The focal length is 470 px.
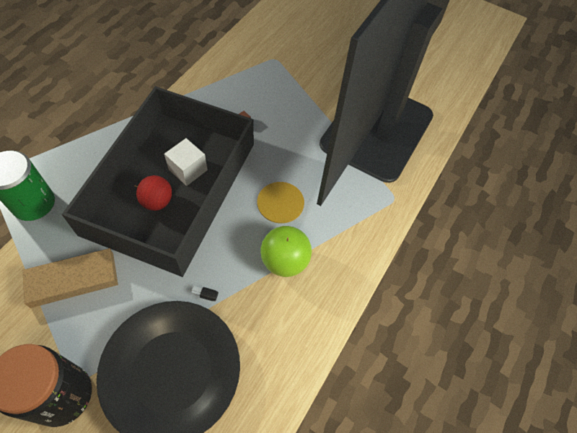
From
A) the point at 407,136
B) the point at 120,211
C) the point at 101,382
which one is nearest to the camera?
the point at 101,382

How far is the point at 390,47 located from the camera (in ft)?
2.11

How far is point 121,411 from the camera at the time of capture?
0.66 meters

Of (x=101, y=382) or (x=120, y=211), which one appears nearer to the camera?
(x=101, y=382)

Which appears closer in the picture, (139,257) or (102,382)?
(102,382)

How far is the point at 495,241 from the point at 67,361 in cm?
151.1

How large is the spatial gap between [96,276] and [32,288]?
96 mm

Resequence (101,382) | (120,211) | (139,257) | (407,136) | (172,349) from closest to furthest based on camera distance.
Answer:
(101,382)
(172,349)
(139,257)
(120,211)
(407,136)

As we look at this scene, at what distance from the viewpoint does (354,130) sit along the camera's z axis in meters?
0.71

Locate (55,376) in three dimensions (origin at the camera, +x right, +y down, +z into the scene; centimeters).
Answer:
(-28.1, 19.3, 57.0)

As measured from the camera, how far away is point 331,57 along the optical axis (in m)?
1.05

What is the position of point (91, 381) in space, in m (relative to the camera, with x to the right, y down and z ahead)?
(-0.290, 0.243, 0.695)

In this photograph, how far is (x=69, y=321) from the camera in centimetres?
73.6

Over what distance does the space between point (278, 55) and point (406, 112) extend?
0.31m

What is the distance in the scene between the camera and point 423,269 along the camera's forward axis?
1.64 meters

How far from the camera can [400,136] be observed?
94.0cm

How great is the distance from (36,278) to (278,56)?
2.172 ft

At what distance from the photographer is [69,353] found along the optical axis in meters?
0.71

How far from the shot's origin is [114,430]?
0.67 metres

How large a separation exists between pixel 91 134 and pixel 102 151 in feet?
0.15

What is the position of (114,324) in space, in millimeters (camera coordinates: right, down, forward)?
(-273, 169, 738)

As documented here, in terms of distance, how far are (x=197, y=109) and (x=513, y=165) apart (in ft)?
4.81

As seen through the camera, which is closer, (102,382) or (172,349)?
(102,382)
